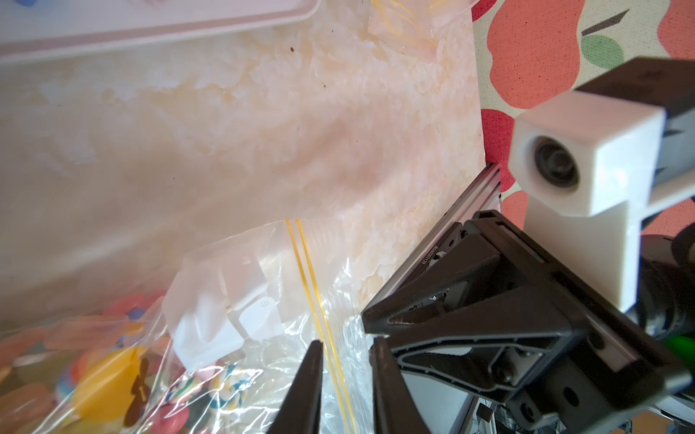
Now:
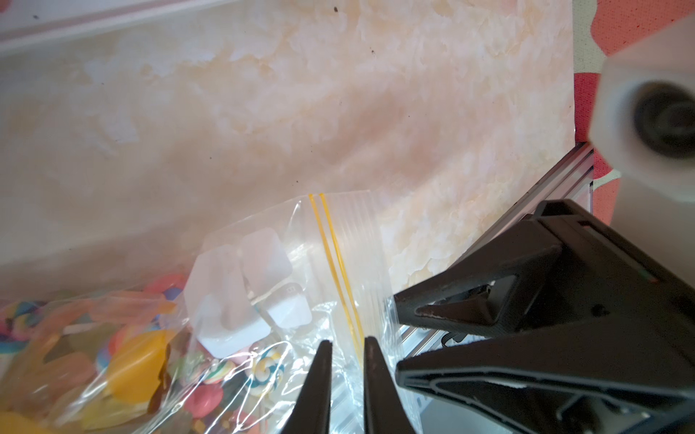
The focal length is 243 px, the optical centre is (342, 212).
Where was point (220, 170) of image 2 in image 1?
[183, 190]
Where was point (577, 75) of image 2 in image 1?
[483, 110]
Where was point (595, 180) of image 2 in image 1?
[502, 193]
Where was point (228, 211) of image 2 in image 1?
[192, 229]
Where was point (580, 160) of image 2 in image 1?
[491, 177]
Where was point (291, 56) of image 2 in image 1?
[253, 87]
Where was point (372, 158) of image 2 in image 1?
[327, 177]
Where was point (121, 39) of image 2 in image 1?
[83, 63]
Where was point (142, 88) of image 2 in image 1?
[103, 110]
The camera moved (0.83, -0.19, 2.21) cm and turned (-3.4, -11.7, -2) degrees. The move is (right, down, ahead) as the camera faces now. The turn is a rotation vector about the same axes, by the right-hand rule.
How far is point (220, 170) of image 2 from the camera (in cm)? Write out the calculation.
In image 1: (183, 190)
Lens distortion: small
Without the rotation = (183, 190) rotated by (3.4, 11.7, 2) degrees = (246, 174)
Parallax in x = 246 − 220 = 26 px
Pixels from centre = 246 − 342 = -96 px
Depth = (focal length × move right − pixels from centre × move ahead) / parallax = (243 × 0.83 − (-96) × 2.21) / 26 = (201.69 − (-212.16)) / 26 = 413.85 / 26 = 15.9 cm
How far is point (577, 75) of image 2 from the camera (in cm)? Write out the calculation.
In image 1: (483, 110)
Lens distortion: small, but non-square pixels can throw off triangulation
Estimated depth ≈ 40.1 cm
